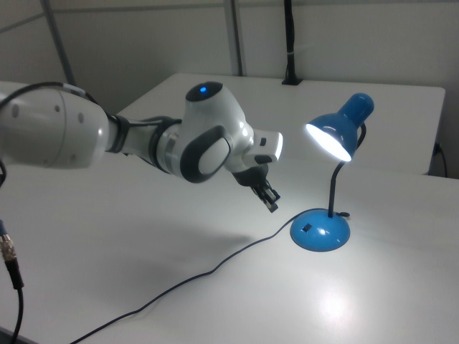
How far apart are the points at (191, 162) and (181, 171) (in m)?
0.027
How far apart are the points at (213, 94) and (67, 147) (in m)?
0.271
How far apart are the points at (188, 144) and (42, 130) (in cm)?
24.9
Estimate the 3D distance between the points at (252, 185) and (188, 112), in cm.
22.0
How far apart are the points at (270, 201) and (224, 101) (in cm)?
24.8
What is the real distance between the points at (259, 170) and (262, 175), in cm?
1.4
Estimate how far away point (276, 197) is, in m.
0.896
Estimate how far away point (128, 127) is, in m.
0.766
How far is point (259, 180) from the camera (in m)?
0.884
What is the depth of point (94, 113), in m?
0.599
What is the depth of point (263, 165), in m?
0.877
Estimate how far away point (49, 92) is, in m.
0.574
